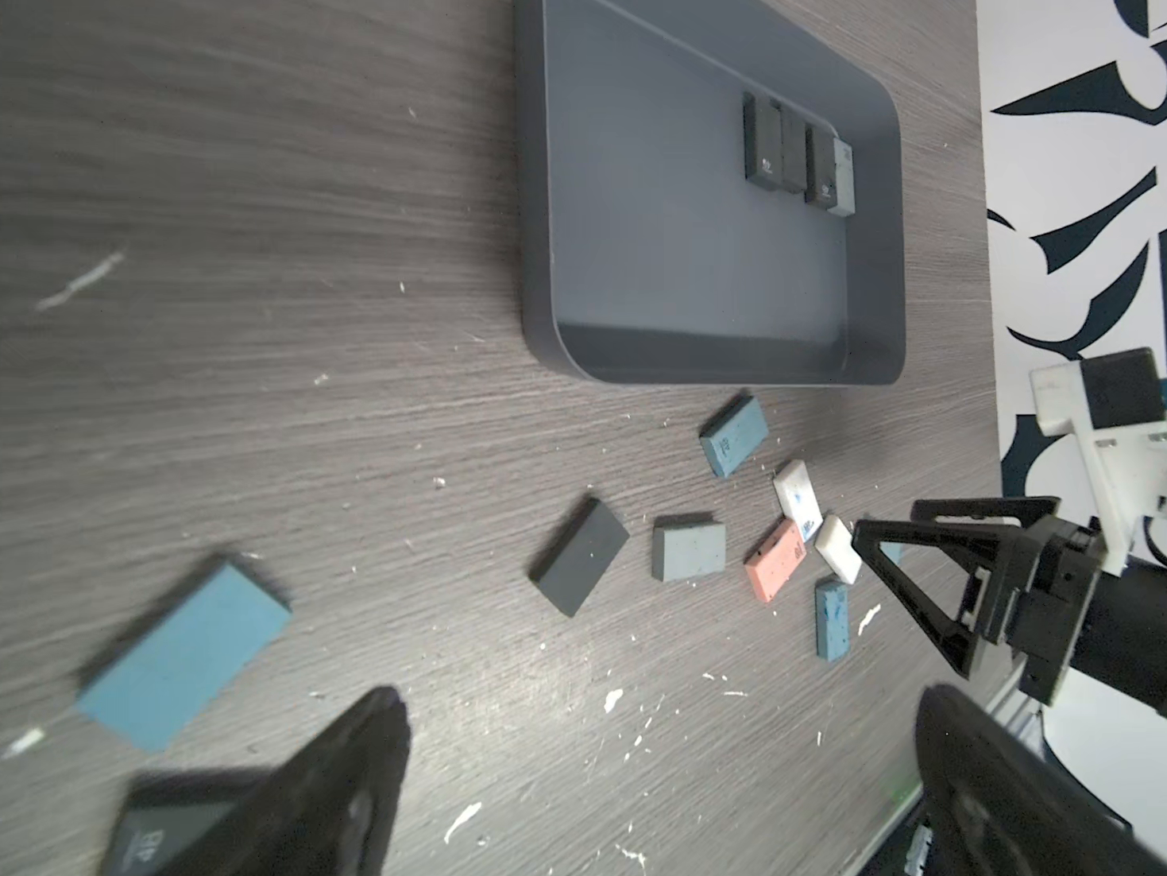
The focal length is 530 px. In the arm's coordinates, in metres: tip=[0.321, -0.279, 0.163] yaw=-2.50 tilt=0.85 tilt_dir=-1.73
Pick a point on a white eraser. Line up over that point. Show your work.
White eraser: pixel (794, 490)
Spot straight below the gripper: (419, 586)
Offset right in the image ~ 0.224 m
Offset up in the image ~ 0.029 m
Image right, in the arm's axes = (cos(yaw), sin(yaw)) = (cos(-2.50), sin(-2.50)) = (-0.801, -0.598)
Image up, in the arm's axes = (-sin(yaw), cos(yaw)) = (0.598, -0.801)
Move = offset right * image right + offset up * image up = 0.224 * (-0.801, -0.598) + 0.029 * (0.598, -0.801) = (-0.162, -0.157) m
New position = tip + move = (0.321, -0.279) + (-0.162, -0.157) = (0.159, -0.436) m
Distance to move = sqrt((-0.162)**2 + (-0.157)**2) = 0.226 m
Lined up before the move (within 0.02 m)? 0.226 >= 0.02, so no
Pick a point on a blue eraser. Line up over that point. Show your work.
Blue eraser: pixel (169, 676)
Spot straight below the gripper: (419, 586)
Offset right in the image ~ -0.071 m
Offset up in the image ~ -0.013 m
Image right, in the arm's axes = (cos(yaw), sin(yaw)) = (cos(-2.50), sin(-2.50)) = (-0.801, -0.598)
Image up, in the arm's axes = (-sin(yaw), cos(yaw)) = (0.598, -0.801)
Move = offset right * image right + offset up * image up = -0.071 * (-0.801, -0.598) + (-0.013) * (0.598, -0.801) = (0.049, 0.053) m
New position = tip + move = (0.321, -0.279) + (0.049, 0.053) = (0.370, -0.226) m
Distance to move = sqrt(0.049**2 + 0.053**2) = 0.072 m
Lined up before the move (within 0.02 m)? 0.072 >= 0.02, so no
